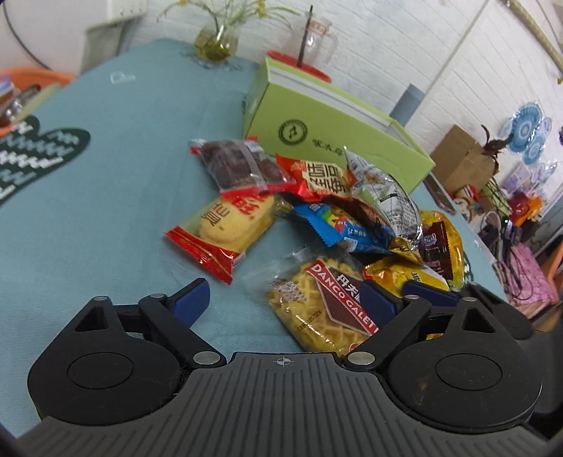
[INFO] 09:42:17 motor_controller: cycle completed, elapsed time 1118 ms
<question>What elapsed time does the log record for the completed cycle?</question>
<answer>1118 ms</answer>
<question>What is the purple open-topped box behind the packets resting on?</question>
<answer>The box is green rather than purple, and it is resting on the table.</answer>
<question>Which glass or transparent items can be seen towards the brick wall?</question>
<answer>A vase of flowers and a pitcher.</answer>
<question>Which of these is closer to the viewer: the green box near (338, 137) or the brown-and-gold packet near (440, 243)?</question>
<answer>brown-and-gold packet</answer>
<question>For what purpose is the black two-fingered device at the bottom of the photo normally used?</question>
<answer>It is normally used to grasp and hold objects.</answer>
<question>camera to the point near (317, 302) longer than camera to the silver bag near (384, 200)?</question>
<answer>nope</answer>
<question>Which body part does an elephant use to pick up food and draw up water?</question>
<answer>An elephant uses its trunk to pick up food and draw up water.</answer>
